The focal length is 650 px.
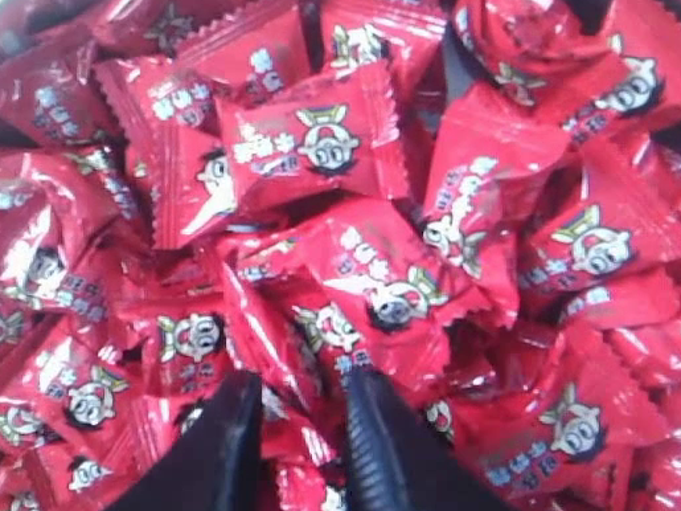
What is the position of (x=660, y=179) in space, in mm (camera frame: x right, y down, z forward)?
(67, -16, 142)

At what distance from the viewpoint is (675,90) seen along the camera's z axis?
13.4cm

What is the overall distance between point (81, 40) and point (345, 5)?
6.2 centimetres

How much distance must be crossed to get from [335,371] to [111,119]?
83 mm

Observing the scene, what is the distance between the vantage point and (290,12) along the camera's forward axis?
14.3 cm

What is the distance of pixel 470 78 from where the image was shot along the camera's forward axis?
0.497 ft

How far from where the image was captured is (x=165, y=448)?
0.486ft

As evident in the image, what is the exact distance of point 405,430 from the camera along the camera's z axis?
0.305 ft

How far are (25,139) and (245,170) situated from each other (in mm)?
64

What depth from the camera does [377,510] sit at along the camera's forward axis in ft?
0.288

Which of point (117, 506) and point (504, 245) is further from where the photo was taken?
point (504, 245)

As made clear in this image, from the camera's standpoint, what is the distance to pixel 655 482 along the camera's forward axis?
152mm

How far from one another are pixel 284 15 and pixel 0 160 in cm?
7.8

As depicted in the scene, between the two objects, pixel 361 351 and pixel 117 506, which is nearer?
pixel 117 506

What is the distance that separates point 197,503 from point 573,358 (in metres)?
0.093

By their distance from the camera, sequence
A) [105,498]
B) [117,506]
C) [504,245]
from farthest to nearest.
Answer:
[105,498]
[504,245]
[117,506]

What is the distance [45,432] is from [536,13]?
0.517ft

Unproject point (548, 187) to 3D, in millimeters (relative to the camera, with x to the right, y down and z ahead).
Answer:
(46, -15, 149)

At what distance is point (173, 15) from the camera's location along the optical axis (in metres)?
0.152

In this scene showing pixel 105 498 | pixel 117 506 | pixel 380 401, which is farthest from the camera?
pixel 105 498

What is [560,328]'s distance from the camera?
0.148 m

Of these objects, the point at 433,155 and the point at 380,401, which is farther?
the point at 433,155

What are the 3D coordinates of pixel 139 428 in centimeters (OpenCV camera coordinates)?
(-4.7, 4.1, 15.3)
